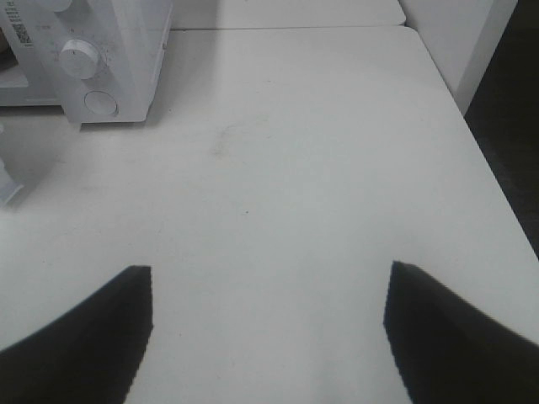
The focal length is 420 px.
### whats the distance to the knob located at <81, 57> from the gripper fingers
In cm, please. Leave out the unit.
39.4

### tcp to the microwave oven located at <127, 76> along the approach axis, how far
In cm, please. Leave out the unit.
37.8

### Is the button located at <102, 103> less than 20 cm away from the gripper tips or not? Write 1 for yes and 0 for no.
0

